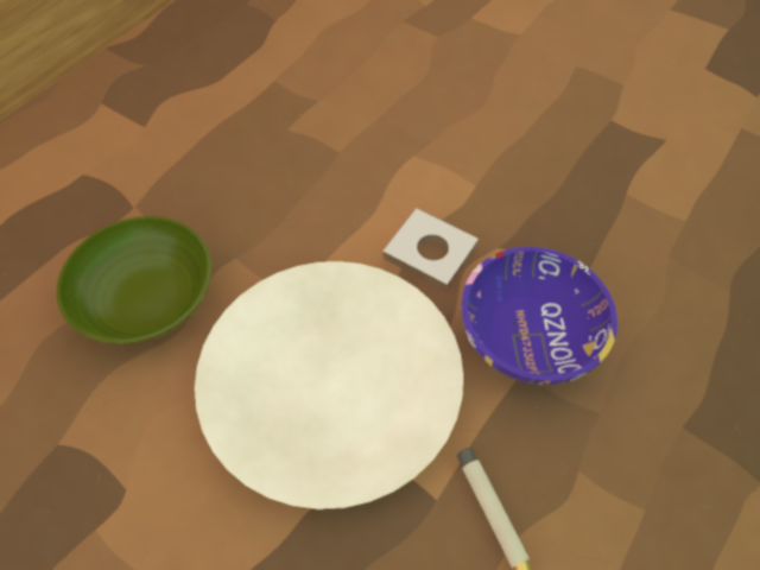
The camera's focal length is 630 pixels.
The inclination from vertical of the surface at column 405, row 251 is 90°.
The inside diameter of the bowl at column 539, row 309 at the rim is 103 mm.
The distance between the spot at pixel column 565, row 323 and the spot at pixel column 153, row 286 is 324 mm.
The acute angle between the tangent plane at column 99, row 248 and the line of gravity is 31°.
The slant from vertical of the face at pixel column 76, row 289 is 35°.
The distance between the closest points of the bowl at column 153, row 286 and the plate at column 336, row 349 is 17 mm.
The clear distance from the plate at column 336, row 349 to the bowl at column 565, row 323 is 10 mm.
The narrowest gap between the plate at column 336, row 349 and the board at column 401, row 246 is 20 mm.
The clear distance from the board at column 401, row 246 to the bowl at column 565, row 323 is 21 mm.
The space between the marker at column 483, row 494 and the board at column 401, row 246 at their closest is 130 mm.
